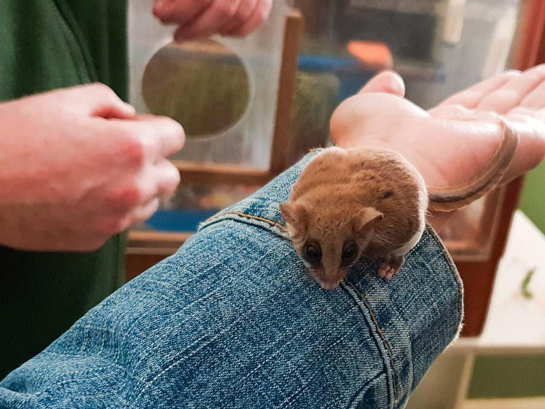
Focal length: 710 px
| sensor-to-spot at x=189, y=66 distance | 614 millimetres. |
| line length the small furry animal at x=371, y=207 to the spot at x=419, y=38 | 258 millimetres. |
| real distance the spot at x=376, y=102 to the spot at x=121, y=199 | 222 millimetres. |
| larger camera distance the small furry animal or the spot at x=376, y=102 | The spot at x=376, y=102. |
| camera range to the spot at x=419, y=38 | 645 millimetres. |
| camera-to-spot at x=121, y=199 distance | 379 millimetres. |
